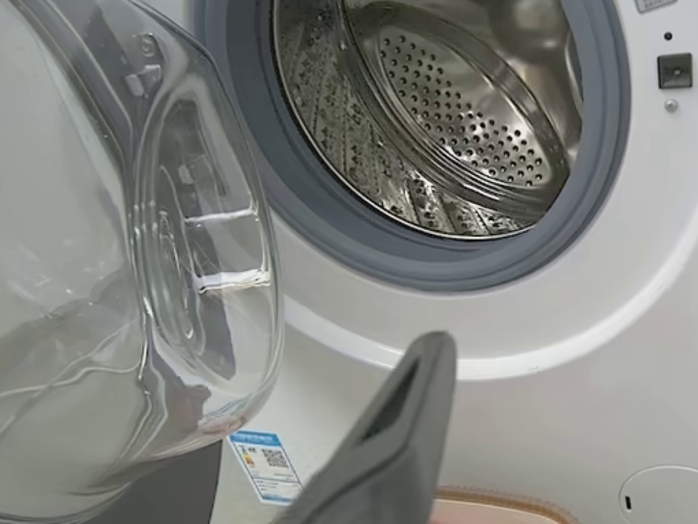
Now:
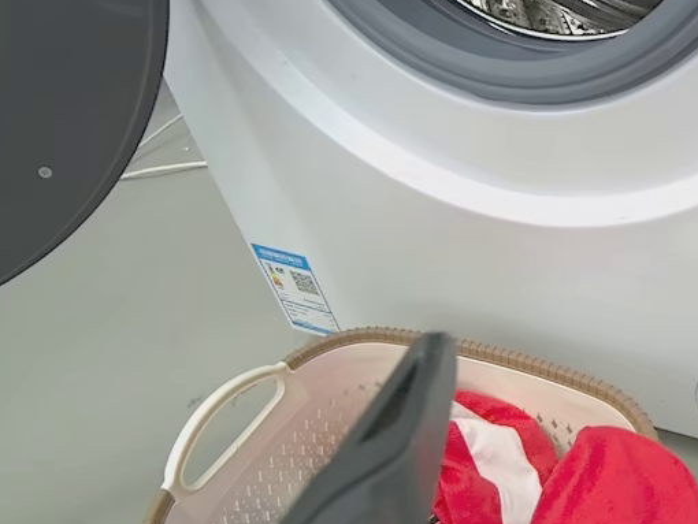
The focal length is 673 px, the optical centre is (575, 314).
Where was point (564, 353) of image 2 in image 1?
[507, 484]
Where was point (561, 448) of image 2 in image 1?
out of view
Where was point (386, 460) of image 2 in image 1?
on the gripper
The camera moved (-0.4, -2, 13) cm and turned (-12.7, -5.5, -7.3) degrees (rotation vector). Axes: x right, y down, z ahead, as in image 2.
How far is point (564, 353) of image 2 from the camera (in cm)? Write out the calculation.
Match in image 1: (507, 484)
Lens distortion: small
Corrected for the turn = (507, 484) rotated by (12.7, 5.5, 7.3) degrees = (562, 326)
Shift in y = 326 - 353 = -27 px
Pixels from centre = 326 - 314 = 12 px
Depth = (focal length * move down - pixels from centre * move ahead) / shift = (673 * (-2) - 12 * 13) / (-27) = (-1346 - 156) / (-27) = -1502 / (-27) = 55.6 cm
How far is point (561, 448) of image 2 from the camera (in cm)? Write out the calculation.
Match in image 1: out of view, so can't triangulate
Depth by eye ≈ 51.8 cm
